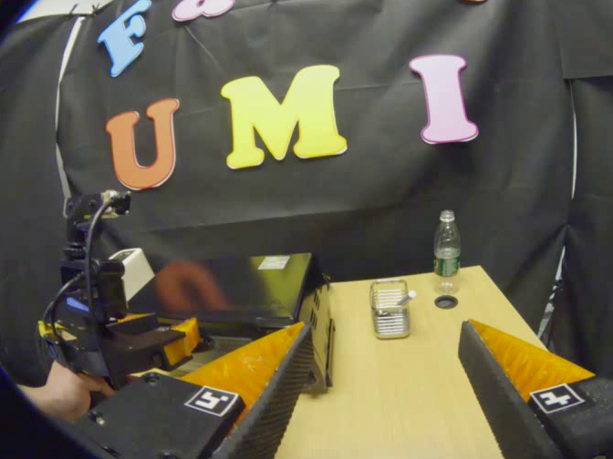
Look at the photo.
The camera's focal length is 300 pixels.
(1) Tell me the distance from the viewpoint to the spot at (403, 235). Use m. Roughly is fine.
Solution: About 0.80 m from the camera.
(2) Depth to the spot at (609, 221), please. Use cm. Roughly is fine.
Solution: About 48 cm.
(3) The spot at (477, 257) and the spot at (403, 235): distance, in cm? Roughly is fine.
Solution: Approximately 26 cm.
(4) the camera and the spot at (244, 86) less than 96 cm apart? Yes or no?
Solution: yes
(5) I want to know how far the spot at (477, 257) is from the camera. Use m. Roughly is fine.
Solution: Close to 0.78 m.
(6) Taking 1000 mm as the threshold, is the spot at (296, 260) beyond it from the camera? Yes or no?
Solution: no
